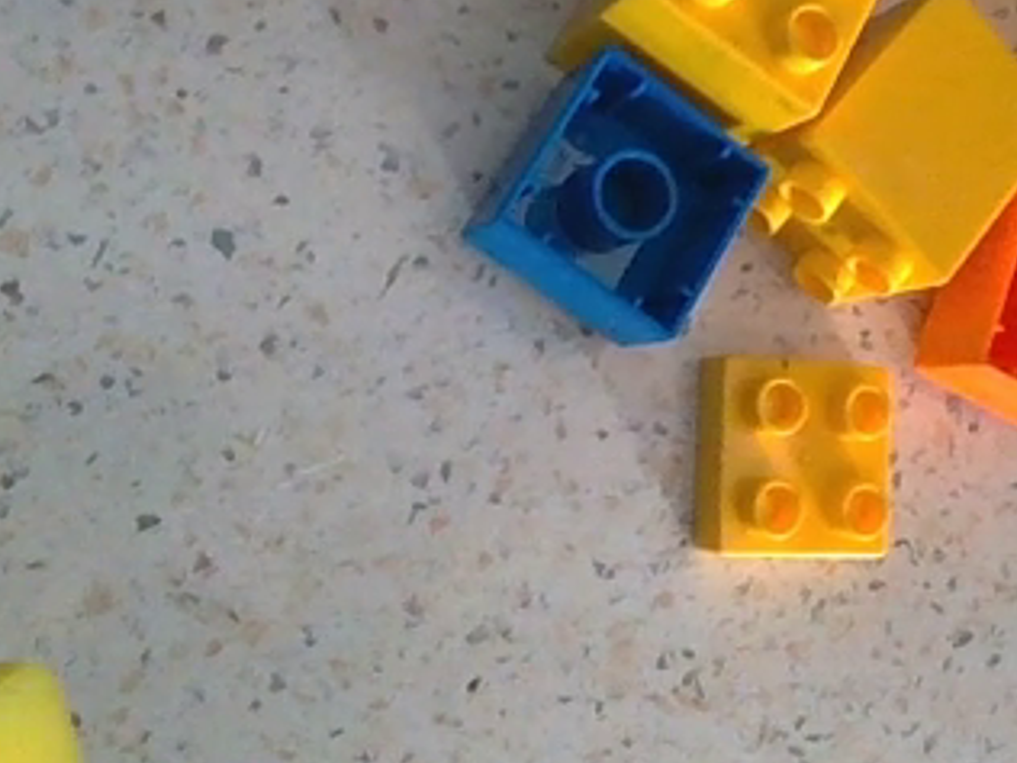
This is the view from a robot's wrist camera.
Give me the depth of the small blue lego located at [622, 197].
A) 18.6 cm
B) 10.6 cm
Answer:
A
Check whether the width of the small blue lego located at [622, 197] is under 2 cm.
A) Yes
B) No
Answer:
B
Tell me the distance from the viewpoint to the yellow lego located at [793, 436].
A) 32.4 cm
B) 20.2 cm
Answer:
B
